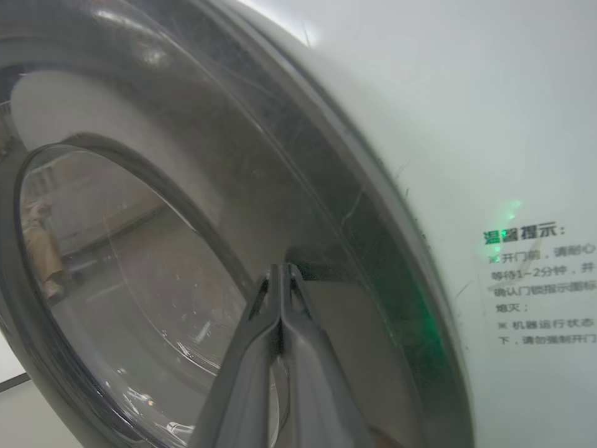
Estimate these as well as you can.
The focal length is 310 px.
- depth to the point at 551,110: 93 mm
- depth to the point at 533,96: 93 mm
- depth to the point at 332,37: 111 mm
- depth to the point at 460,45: 97 mm
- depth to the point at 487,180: 107 mm
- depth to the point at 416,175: 116 mm
